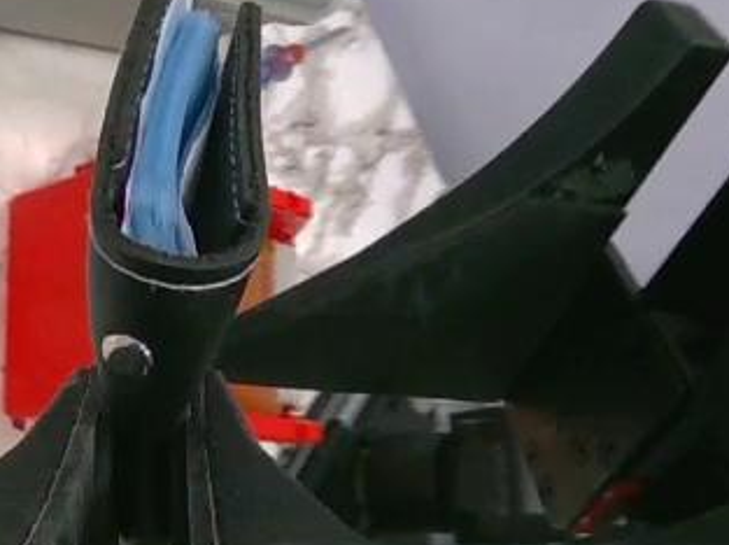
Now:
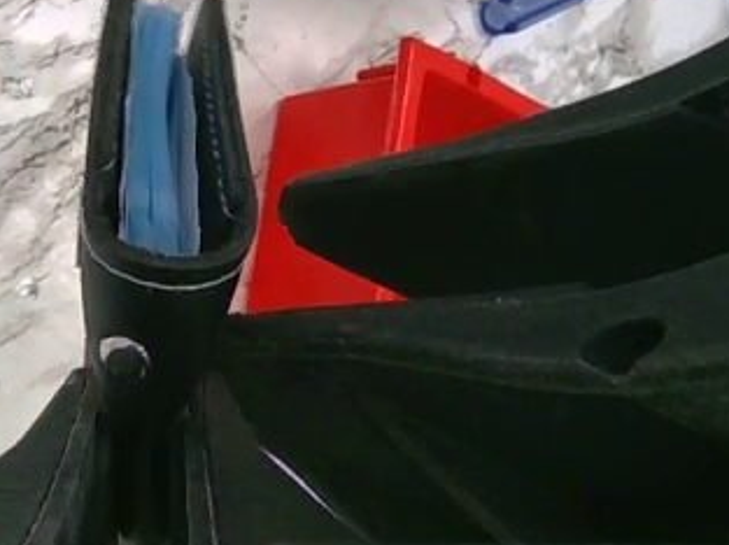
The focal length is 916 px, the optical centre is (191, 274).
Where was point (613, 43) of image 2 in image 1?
[302, 119]
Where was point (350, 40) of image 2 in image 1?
[66, 140]
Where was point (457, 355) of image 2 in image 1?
moved
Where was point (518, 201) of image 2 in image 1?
moved
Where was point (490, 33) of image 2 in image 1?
hidden
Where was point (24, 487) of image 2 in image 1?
on the gripper
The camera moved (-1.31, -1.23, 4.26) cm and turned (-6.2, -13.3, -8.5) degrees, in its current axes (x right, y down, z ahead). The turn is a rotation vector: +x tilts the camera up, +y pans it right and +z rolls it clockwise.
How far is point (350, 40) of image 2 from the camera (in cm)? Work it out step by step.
Match in image 1: (66, 140)
Lens distortion: small
Corrected for the turn = (66, 140) rotated by (6.2, 13.3, 8.5) degrees = (308, 35)
Shift in x = 308 − 350 = -42 px
Pixels from centre = 308 − 191 = 117 px
Depth = (focal length × move right − pixels from centre × move ahead) / shift = (916 × (-1.31) − 117 × 4.26) / (-42) = (-1199.96 − 498.42) / (-42) = -1698.38 / (-42) = 40.4 cm
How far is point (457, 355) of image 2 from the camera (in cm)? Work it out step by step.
Match in image 1: it moved, so can't triangulate
Estimated depth ≈ 11.8 cm
